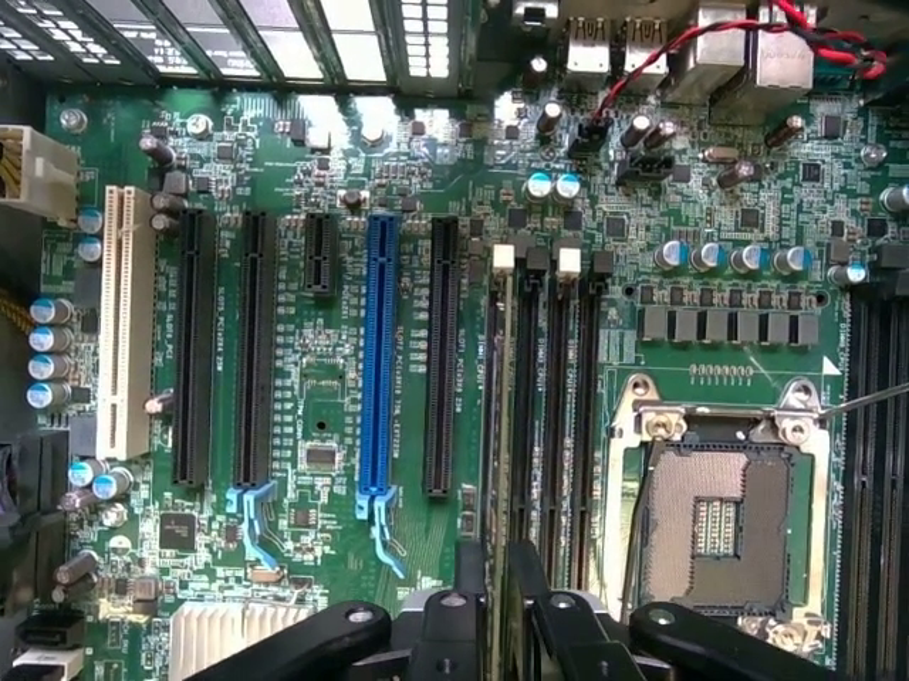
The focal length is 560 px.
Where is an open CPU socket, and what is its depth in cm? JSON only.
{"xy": [716, 518], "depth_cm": 19.0}
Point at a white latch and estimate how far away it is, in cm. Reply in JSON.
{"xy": [502, 258], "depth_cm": 17.1}
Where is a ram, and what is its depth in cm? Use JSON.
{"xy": [497, 424], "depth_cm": 18.9}
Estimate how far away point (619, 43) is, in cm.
17.8
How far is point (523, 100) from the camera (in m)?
0.190
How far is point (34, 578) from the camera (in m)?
0.173
